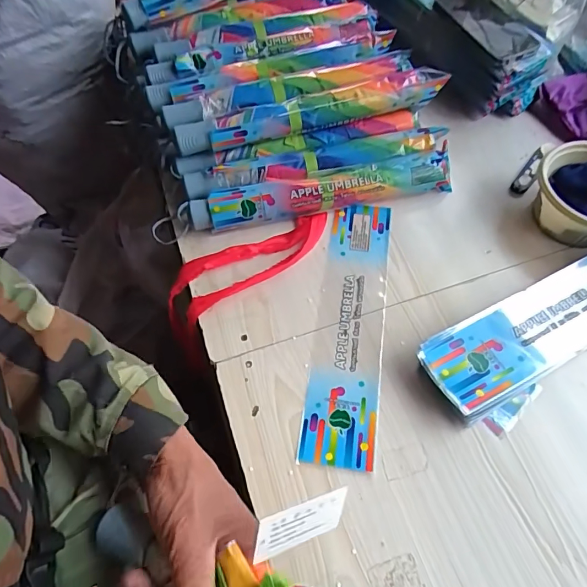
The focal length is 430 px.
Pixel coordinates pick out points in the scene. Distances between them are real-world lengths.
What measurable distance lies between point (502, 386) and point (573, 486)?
0.115m

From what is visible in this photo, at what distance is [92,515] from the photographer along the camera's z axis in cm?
36.1

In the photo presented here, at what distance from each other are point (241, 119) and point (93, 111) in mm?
420

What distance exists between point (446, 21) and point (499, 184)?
291 millimetres

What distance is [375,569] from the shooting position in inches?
15.03

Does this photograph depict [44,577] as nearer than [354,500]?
Yes

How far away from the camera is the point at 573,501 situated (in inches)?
16.16

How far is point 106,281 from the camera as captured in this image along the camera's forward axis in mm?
906

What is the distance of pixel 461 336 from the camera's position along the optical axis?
0.458 metres

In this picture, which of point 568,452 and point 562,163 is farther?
point 562,163

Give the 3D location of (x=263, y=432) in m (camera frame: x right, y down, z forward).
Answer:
(-0.031, 0.142, 0.441)

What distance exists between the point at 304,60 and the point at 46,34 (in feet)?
1.431

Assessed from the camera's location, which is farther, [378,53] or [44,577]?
[378,53]

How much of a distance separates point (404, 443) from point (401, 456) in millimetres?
13

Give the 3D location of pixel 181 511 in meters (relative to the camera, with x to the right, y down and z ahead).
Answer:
(-0.078, 0.153, 0.303)

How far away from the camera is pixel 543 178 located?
1.775ft

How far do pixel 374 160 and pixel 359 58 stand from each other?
6.66 inches

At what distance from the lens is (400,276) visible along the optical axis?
0.532 meters

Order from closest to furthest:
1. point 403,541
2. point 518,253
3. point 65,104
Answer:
point 403,541, point 518,253, point 65,104

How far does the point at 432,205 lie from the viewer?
23.34 inches

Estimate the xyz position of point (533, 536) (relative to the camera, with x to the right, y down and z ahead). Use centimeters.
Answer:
(22.0, 22.3, 39.5)

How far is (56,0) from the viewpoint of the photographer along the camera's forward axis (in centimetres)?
68.9

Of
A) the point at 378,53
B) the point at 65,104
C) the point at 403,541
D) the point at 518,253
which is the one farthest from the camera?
the point at 65,104
